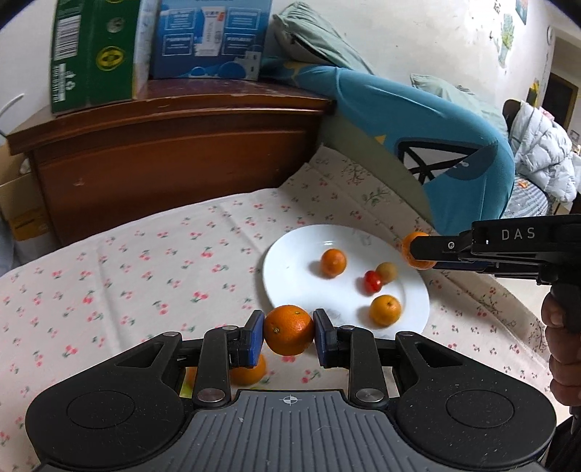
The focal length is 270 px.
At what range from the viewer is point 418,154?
0.30 m

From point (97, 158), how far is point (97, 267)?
14.0 cm

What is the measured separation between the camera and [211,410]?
0.05 m

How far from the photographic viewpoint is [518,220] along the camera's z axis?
102mm

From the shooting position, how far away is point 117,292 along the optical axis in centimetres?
24.2

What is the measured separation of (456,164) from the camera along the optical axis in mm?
260

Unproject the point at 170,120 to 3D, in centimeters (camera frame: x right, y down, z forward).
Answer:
(-15.5, -16.7, 29.6)

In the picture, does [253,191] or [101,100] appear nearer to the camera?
[101,100]

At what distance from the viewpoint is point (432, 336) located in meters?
0.27

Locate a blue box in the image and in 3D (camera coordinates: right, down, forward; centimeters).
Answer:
(215, 36), at (-15.4, -43.1, 40.5)

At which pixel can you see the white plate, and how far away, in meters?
(283, 261), 0.316 meters

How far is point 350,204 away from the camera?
0.40 metres

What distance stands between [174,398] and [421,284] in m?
0.33

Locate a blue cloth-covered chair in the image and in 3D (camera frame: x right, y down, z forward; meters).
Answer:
[435, 145], at (0.175, -0.128, 0.277)

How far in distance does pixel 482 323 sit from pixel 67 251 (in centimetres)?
55.0

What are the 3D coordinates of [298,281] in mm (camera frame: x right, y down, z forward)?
(8, 35, 304)

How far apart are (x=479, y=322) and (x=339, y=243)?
0.23 m

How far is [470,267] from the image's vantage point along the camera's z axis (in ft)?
0.60

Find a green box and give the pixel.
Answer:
(94, 54)

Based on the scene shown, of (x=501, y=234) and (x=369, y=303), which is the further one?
(x=369, y=303)

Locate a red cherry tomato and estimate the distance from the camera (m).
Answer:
(372,281), 0.303 m

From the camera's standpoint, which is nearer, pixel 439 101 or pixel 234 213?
pixel 439 101

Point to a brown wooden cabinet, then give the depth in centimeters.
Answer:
(174,155), 33.3 centimeters
